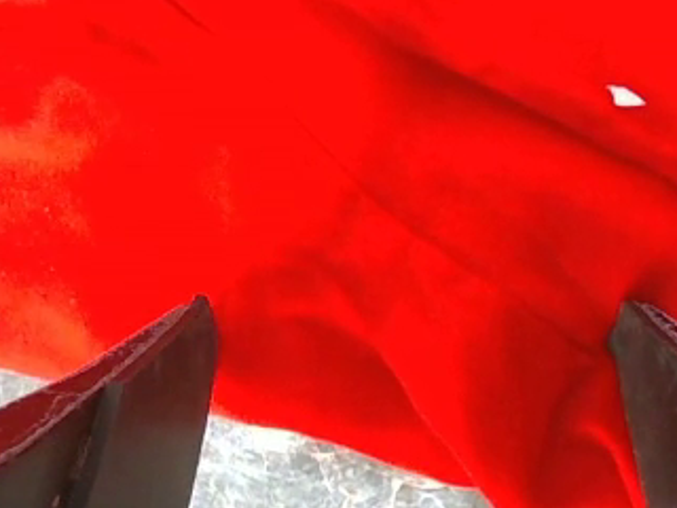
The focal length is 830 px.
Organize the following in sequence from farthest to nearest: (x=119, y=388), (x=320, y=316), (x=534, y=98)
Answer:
(x=320, y=316) → (x=534, y=98) → (x=119, y=388)

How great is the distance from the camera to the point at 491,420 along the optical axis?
0.149 metres

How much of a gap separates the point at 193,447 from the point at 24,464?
0.055m

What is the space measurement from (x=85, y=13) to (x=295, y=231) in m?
0.053

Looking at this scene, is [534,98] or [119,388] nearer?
[119,388]

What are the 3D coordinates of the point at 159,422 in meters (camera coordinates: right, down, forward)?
(-0.025, 0.024, 0.122)

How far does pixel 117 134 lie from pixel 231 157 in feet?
0.072

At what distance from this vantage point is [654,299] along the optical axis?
0.462 feet

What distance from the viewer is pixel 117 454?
107 mm

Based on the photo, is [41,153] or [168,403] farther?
[41,153]

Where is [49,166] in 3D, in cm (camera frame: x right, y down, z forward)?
(-5.5, -1.7, 16.3)

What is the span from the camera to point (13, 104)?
160 millimetres

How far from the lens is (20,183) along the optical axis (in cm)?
16.7

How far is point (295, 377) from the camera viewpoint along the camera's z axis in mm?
162

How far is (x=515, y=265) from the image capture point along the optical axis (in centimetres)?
14.5

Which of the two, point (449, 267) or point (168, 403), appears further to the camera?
point (449, 267)

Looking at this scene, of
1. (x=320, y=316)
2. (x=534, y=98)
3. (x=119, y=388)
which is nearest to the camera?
(x=119, y=388)

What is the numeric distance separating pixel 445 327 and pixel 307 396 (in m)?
0.031

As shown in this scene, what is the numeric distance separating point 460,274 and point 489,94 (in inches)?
1.29

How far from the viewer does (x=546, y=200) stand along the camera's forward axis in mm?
140

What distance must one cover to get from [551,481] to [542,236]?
0.147ft

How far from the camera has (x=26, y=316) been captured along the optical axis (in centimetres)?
17.4

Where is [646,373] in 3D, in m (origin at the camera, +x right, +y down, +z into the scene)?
(0.049, 0.019, 0.128)
